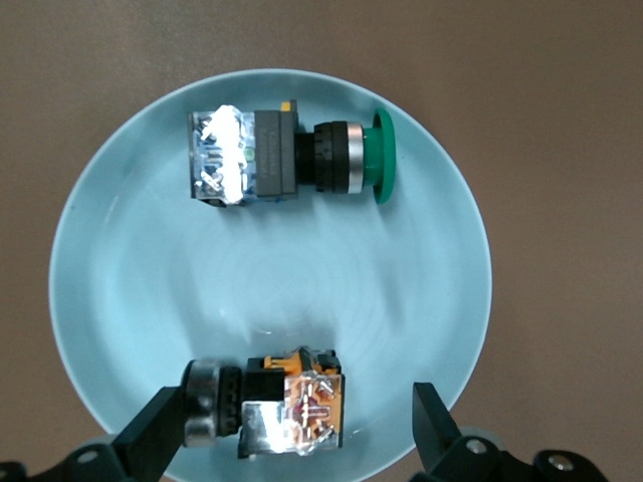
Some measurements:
> camera to the orange switch near (285, 402) distance pls
Tell me briefly.
Somewhere near 15.3 centimeters.
> Check whether the distance from the camera to pixel (437, 400) is below 30 centimeters.
Yes
> What is the true 3D distance from the green cap near (384, 157) to pixel (120, 303)? Tell me briefly.
Around 13.2 centimeters, point to point.
> What is the true 3D distance from pixel (212, 150) to the orange switch near (285, 402)? Tell me briefly.
About 10.2 centimeters apart.
